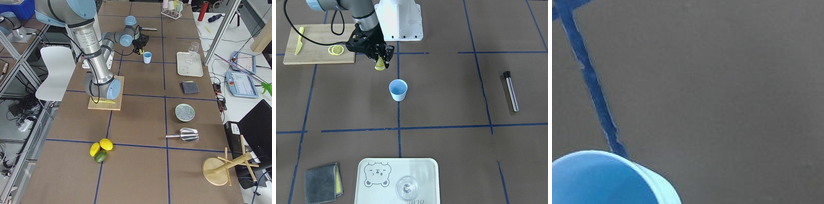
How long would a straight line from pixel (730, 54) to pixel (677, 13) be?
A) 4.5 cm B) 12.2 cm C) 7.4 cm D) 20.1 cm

A

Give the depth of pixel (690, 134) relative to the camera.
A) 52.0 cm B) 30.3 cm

B

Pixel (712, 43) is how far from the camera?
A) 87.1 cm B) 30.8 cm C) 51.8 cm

B

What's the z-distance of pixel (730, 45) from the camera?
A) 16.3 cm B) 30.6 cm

B

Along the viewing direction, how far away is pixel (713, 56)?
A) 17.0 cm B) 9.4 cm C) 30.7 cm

C

